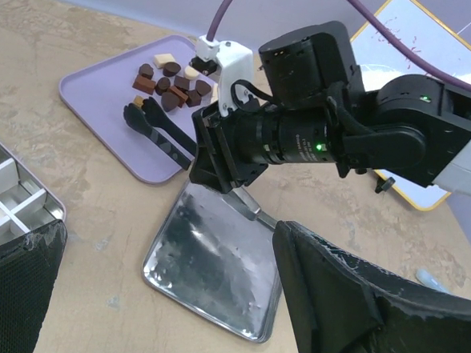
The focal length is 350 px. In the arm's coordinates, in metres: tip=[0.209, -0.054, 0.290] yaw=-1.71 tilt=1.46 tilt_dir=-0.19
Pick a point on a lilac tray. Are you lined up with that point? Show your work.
Lilac tray: pixel (96, 90)
Spot straight below the gripper: (86, 336)
Error right in the image ≈ -0.046 m (measured parallel to the ground, though from here the point appears right of the landing spot)
Error up in the image ≈ 0.345 m
Image right, in the arm's axes = (cos(yaw), sin(yaw)) = (cos(-1.71), sin(-1.71)) = (-0.139, -0.990)
Image up, in the arm's axes = (-sin(yaw), cos(yaw)) = (0.990, -0.139)
Move = error right × image right + error up × image up = -0.046 × (-0.139, -0.990) + 0.345 × (0.990, -0.139) = (0.348, -0.002) m
Goal = tip + move = (0.209, -0.054) + (0.348, -0.002) = (0.557, -0.056) m
Length of the move = √(0.348² + (-0.002)²) = 0.348 m
Lined up (within 0.02 m)? 0.348 ≥ 0.02, so no
